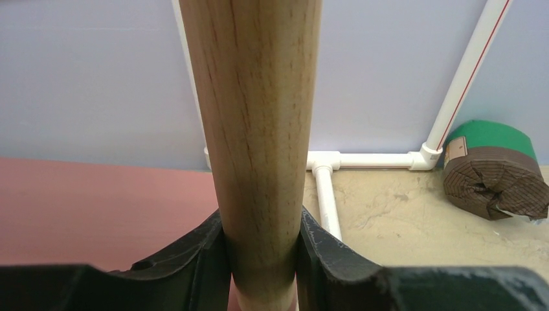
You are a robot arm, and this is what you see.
The camera sees the point at x=206, y=295 at a depth of 0.083 m.
The point at x=449, y=199 has a depth from the camera of 0.441 m.
Looking at the point at x=421, y=243 and the point at x=252, y=293, what sits nearer the lens is the point at x=252, y=293.
The z-distance from the camera to the point at x=531, y=48 is 0.378 m.
The range from the camera to the point at x=1, y=125 is 0.453 m.
In camera coordinates, the point at x=324, y=197 has a depth of 0.427 m.
Going straight from the point at x=324, y=197 to the point at x=421, y=243 covers 0.150 m.
